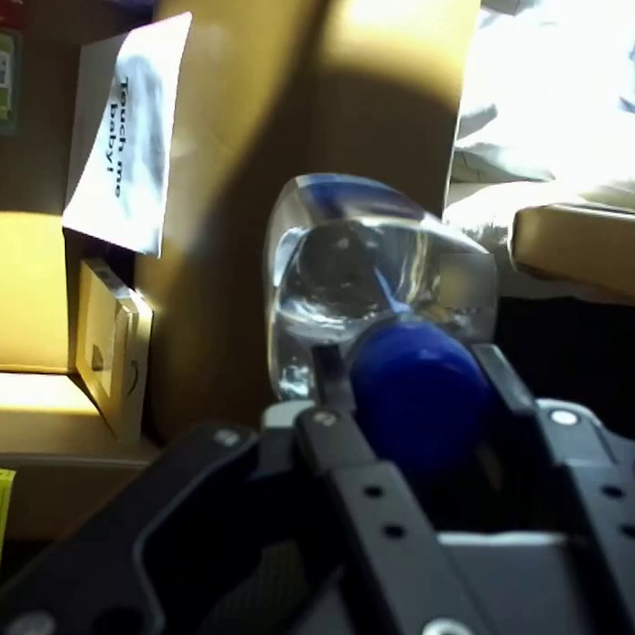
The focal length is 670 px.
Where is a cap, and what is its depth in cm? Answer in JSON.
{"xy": [422, 393], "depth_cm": 14.6}
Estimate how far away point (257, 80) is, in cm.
57.2
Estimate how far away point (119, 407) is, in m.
0.778
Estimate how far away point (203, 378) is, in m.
0.680
